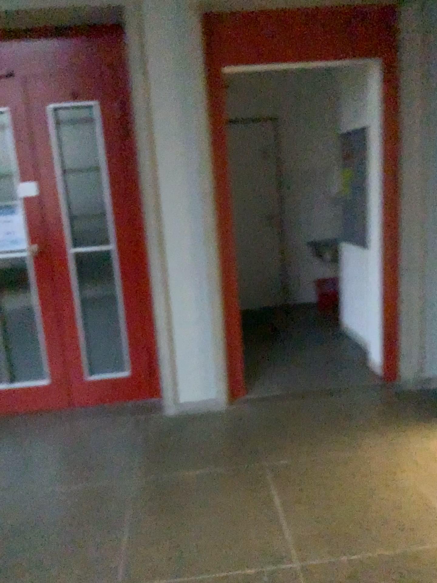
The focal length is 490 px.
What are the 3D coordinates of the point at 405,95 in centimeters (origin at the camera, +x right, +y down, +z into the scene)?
(112, -113, 293)

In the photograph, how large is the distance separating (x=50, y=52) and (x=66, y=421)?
2.27 metres

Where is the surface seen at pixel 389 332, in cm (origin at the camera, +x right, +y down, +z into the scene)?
(115, 32, 330)

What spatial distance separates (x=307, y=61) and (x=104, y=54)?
3.94ft

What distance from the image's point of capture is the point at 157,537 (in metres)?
2.05

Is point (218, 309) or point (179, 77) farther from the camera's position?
point (218, 309)

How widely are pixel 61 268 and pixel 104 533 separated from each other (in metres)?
1.66

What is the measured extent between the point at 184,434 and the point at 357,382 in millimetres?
1292

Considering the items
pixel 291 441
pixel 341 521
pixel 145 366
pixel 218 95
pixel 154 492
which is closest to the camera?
pixel 341 521

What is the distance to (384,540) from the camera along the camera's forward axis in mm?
1941

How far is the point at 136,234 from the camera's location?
10.3 feet

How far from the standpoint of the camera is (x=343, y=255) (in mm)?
4383

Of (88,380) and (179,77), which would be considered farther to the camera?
(88,380)

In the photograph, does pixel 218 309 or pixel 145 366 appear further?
pixel 145 366

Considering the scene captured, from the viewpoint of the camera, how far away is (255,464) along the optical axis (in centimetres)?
252

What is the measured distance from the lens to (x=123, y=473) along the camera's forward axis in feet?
8.27

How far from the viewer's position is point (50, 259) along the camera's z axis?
10.3 feet

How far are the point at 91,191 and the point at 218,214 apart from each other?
0.83m

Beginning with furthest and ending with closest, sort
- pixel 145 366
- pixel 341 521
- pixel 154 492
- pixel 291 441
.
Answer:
pixel 145 366, pixel 291 441, pixel 154 492, pixel 341 521

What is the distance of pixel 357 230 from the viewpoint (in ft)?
13.1

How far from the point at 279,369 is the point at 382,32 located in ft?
7.73

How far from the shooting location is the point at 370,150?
11.7 ft

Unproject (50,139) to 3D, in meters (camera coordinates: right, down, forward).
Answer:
(-1.02, -0.89, 3.00)
